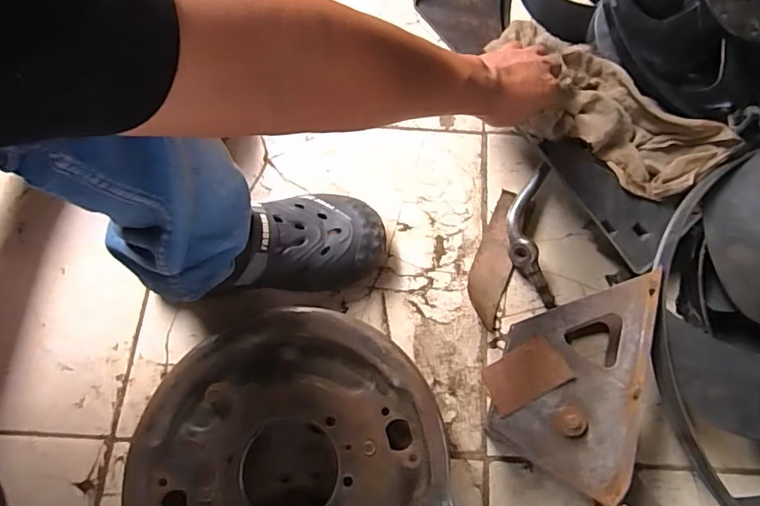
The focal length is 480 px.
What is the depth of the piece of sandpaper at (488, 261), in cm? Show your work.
Opposite edges: (514, 194), (478, 315)
Real size ≈ 16.0 cm
Size in pixels = sqrt((514 - 478)^2 + (315 - 194)^2) = 126 px
Depth = focal length * real size / size in pixels = 480 * 16.0 / 126 = 61.0 cm
